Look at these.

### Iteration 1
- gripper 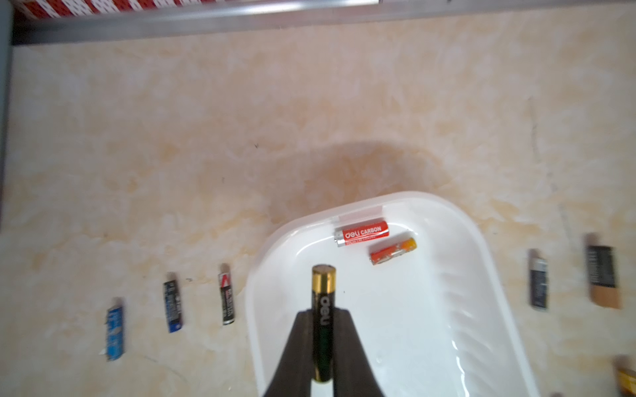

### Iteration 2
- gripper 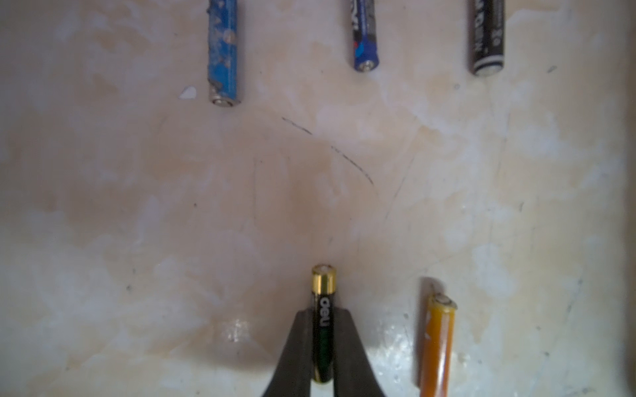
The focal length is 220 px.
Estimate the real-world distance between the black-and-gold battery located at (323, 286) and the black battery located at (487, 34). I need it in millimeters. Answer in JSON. {"answer_mm": 115}
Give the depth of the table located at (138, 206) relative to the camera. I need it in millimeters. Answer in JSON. {"answer_mm": 98}
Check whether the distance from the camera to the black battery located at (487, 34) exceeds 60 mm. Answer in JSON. {"answer": true}
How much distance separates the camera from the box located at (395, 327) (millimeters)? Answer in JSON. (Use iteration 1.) {"answer_mm": 203}
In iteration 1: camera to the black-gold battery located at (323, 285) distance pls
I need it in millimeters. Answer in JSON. {"answer_mm": 93}
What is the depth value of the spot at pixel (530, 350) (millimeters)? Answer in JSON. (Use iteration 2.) {"answer_mm": 101}
